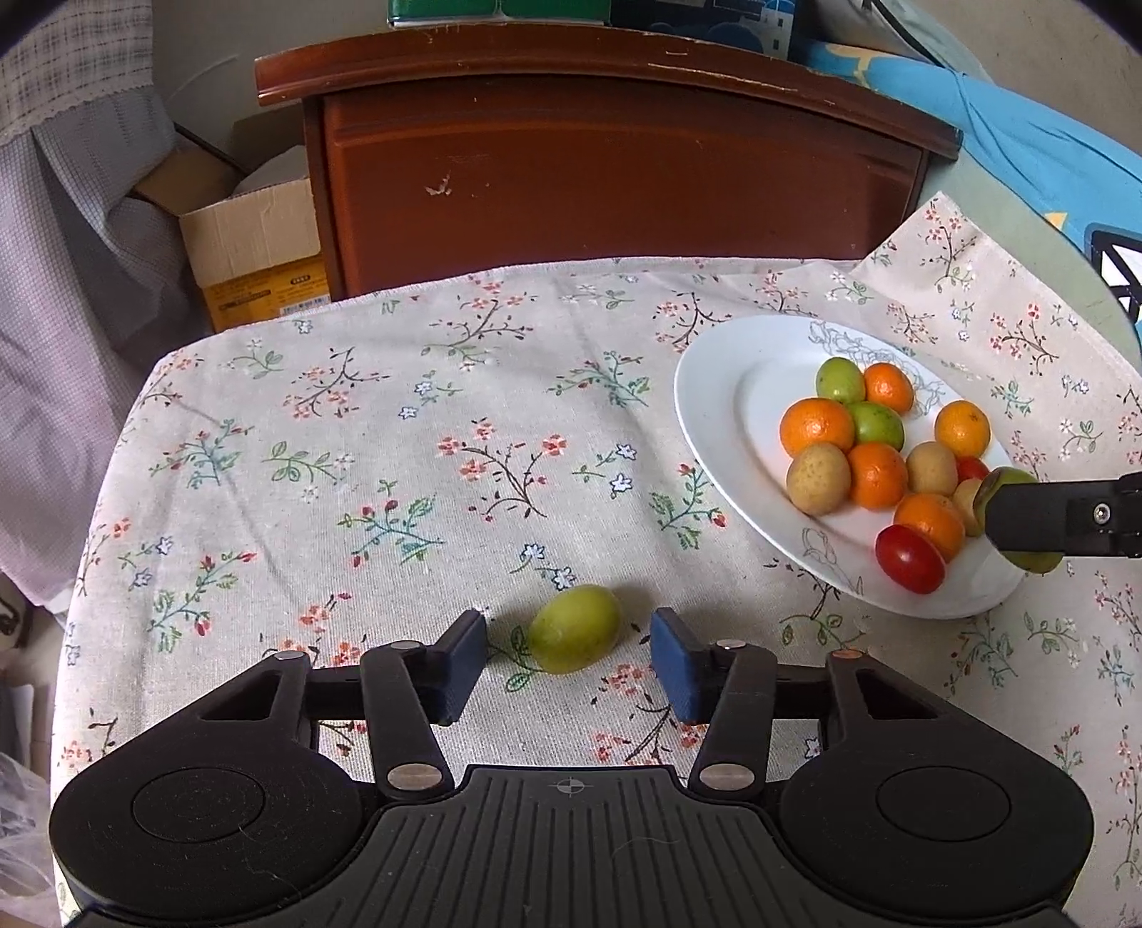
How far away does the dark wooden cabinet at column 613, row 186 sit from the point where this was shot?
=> 0.286 metres
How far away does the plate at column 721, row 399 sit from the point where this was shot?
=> 0.239 metres
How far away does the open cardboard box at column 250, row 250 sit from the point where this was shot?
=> 0.343 metres
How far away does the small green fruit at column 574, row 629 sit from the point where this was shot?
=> 0.152 metres
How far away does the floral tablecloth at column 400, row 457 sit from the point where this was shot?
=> 0.218 metres
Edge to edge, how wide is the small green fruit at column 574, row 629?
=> 0.031 metres
